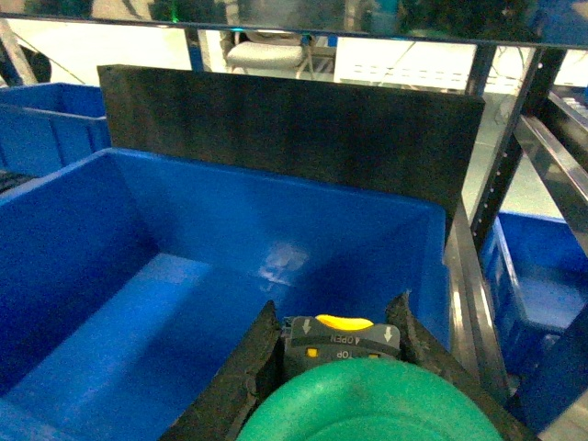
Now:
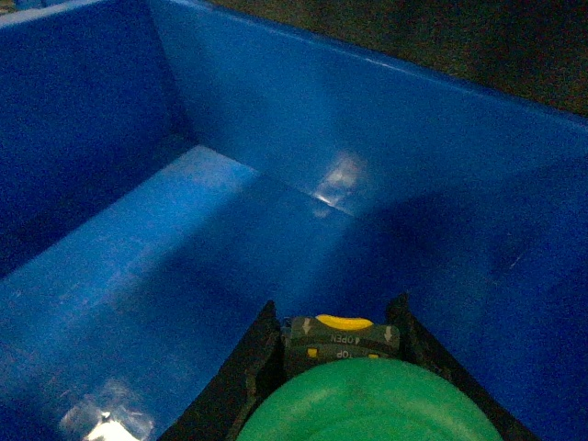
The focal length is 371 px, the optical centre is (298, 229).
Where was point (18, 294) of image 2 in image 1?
[31, 393]
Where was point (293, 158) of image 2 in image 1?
[237, 250]
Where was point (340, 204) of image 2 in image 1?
[278, 278]
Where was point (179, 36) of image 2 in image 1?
[140, 178]
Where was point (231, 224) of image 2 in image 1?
[198, 308]
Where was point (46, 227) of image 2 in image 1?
[44, 339]
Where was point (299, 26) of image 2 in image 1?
[227, 163]
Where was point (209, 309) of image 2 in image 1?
[191, 373]
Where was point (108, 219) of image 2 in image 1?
[97, 322]
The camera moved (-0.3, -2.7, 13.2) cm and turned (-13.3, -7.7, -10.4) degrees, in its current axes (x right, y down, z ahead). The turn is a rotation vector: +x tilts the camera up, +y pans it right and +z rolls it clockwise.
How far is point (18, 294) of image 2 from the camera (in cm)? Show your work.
Same point in image 1: (31, 393)
Lens distortion: small
With the camera's turn undone = (31, 393) rotated by (13.3, 7.7, 10.4) degrees = (98, 251)
Shift in x = 98 − 18 = 80 px
Pixels from centre = 98 − 298 = -200 px
Depth = (focal length × move right − pixels from centre × move ahead) / shift = (371 × (-0.3) − (-200) × 13.2) / 80 = (-111.3 − (-2640)) / 80 = 2528.7 / 80 = 31.6 cm
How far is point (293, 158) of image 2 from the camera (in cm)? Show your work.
Same point in image 1: (237, 250)
Lens distortion: small
With the camera's turn undone = (237, 250) rotated by (13.3, 7.7, 10.4) degrees = (292, 157)
Shift in x = 292 − 293 = -1 px, too small to triangulate
Depth ≈ 39.0 cm
